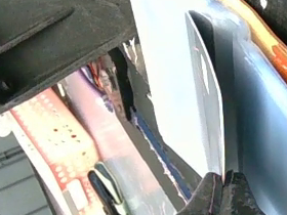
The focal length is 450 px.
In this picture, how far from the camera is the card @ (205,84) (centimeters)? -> 14.2 cm
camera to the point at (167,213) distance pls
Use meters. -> 0.420 m
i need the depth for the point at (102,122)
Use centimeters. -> 56.7 cm
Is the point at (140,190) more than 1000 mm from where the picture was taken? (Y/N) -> N
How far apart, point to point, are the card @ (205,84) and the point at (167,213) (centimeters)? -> 29.8 cm
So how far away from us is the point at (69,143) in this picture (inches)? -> 29.9 in
